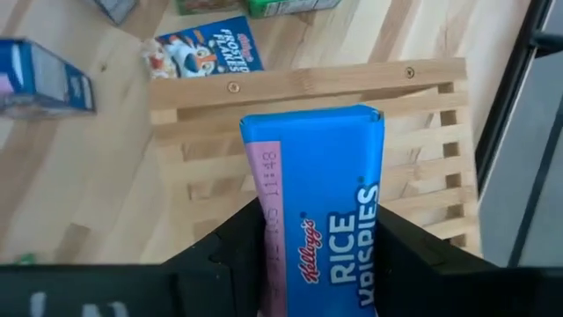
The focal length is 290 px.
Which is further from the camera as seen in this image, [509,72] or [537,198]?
[537,198]

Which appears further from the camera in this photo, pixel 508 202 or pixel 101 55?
pixel 508 202

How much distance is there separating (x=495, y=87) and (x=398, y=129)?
1.163 ft

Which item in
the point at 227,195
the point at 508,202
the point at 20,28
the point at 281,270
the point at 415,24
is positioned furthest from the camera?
the point at 508,202

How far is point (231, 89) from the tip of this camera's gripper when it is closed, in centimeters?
11.7

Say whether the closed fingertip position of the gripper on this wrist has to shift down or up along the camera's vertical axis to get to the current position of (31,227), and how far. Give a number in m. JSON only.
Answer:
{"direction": "down", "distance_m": 0.056}

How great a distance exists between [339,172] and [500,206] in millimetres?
1873

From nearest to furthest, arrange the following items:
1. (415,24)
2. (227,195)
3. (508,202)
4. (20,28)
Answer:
(227,195)
(20,28)
(415,24)
(508,202)

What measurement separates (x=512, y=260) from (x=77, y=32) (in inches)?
81.34

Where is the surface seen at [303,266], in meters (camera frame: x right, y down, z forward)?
(0.006, 0.031, 0.083)

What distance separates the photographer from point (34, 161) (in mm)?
309

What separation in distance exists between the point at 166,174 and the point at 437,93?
0.727ft

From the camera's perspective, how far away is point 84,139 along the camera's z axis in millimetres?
320

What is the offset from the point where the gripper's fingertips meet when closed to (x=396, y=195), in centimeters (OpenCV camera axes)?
(8.0, 1.0, 11.9)

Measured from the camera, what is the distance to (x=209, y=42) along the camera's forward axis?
12.14 inches

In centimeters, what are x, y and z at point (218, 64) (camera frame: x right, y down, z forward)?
(-7.1, -10.4, 31.1)

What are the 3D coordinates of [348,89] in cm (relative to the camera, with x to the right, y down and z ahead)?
(4.9, -5.3, 21.4)

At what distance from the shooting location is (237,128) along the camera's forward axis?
0.196 m

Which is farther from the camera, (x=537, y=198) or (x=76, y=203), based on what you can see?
(x=537, y=198)

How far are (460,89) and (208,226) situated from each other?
0.750ft

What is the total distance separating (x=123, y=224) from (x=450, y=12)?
0.545 m

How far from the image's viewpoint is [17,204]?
307 millimetres

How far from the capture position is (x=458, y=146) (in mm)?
242

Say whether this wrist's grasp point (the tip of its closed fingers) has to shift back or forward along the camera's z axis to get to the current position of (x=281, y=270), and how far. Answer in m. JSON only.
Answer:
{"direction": "back", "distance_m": 0.024}

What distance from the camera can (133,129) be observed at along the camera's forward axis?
331mm

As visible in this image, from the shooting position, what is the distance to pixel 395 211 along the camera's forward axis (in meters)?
0.228

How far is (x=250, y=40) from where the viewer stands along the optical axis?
318mm
